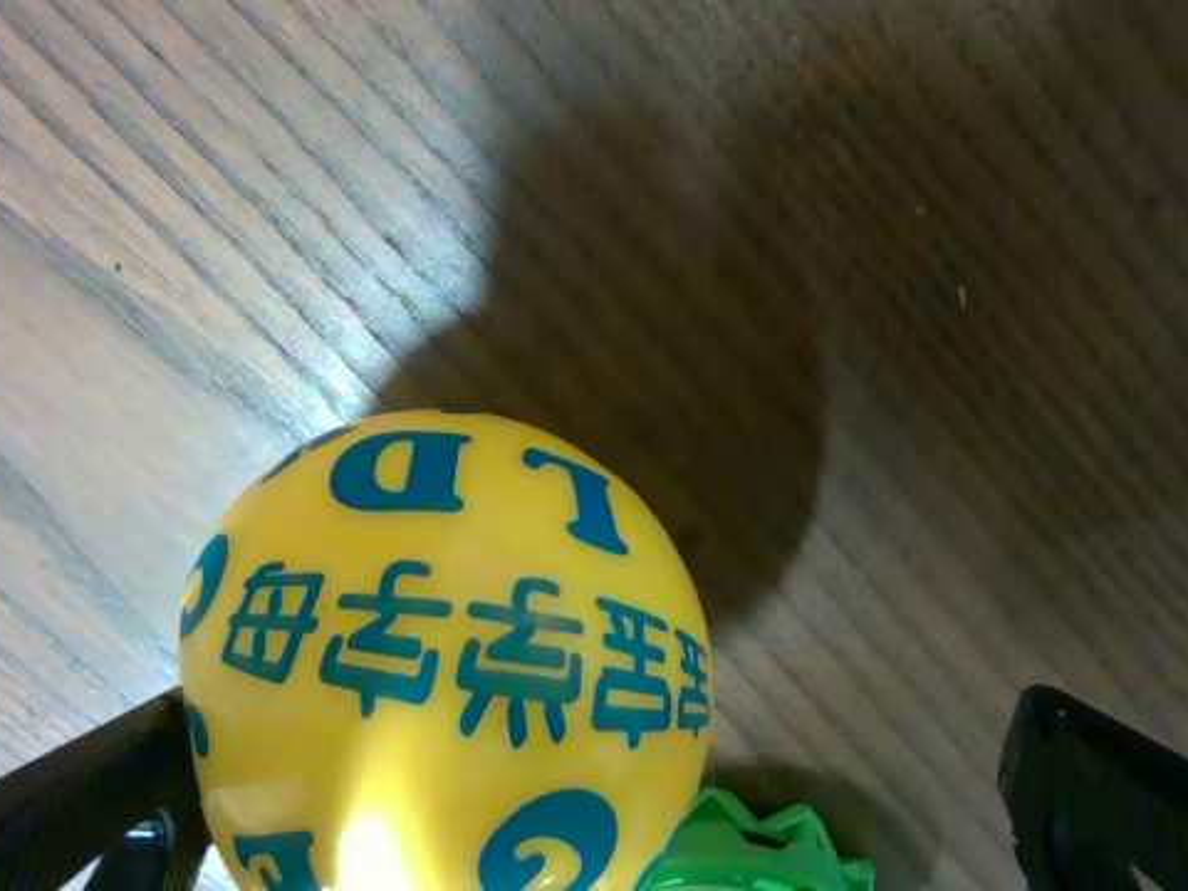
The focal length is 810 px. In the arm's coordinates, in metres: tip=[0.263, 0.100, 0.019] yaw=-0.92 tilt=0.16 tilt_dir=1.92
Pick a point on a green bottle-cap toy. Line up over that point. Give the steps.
Green bottle-cap toy: at (761, 845)
Going straight down, the gripper lands at: (597, 731)
Gap right in the image ≈ 0.023 m
Gap up in the image ≈ -0.047 m
Image right, in the arm's axes = (cos(yaw), sin(yaw)) = (cos(-0.92), sin(-0.92)) = (0.606, -0.796)
Image up, in the arm's axes = (-sin(yaw), cos(yaw)) = (0.796, 0.606)
Move = gap right × image right + gap up × image up = 0.023 × (0.606, -0.796) + (-0.047) × (0.796, 0.606) = (-0.023, -0.047) m
Goal = tip + move = (0.263, 0.100) + (-0.023, -0.047) = (0.240, 0.053) m
Distance to move = √((-0.023)² + (-0.047)²) = 0.052 m
Lined up already (within 0.02 m)? 0.052 ≥ 0.02, so no
